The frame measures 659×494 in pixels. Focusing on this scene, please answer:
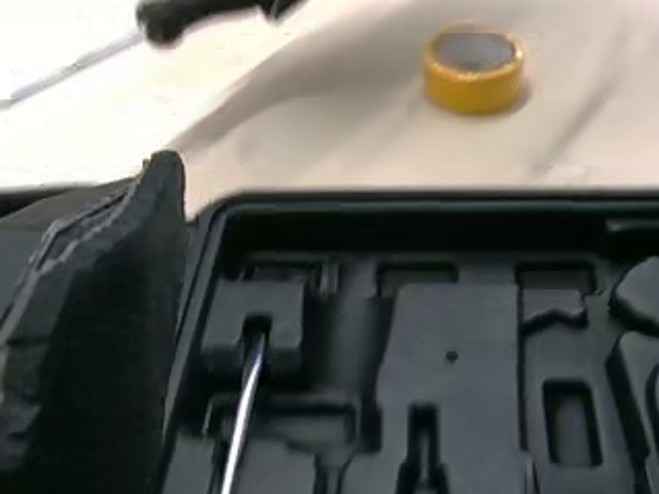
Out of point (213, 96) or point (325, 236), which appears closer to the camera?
point (325, 236)

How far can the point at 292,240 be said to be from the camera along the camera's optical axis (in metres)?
0.291

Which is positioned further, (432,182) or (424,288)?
(432,182)

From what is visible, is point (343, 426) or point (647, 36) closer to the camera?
point (343, 426)

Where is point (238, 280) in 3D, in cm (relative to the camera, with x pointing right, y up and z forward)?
(-3.1, -1.1, 28.4)

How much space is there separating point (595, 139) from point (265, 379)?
0.198 meters

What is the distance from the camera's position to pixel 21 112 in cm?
42.2

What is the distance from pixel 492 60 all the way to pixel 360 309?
168 millimetres

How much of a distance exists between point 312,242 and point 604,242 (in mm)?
105

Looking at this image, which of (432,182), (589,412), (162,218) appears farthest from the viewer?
(432,182)

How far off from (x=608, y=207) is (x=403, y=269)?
0.251ft

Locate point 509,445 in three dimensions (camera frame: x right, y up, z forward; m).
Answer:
(0.050, -0.055, 0.221)

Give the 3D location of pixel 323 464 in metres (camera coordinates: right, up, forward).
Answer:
(-0.002, -0.060, 0.226)

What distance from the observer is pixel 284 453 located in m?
0.224

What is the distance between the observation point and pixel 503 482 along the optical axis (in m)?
0.212

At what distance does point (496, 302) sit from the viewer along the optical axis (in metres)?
0.258

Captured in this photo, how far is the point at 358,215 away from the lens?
289 millimetres

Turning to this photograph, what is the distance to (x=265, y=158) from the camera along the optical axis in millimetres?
367

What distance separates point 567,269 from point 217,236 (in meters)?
0.124

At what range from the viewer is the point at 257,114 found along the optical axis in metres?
0.397

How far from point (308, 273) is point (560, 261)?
0.091 metres

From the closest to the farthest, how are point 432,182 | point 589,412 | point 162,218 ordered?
point 162,218 → point 589,412 → point 432,182

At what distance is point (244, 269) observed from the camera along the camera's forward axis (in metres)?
0.288
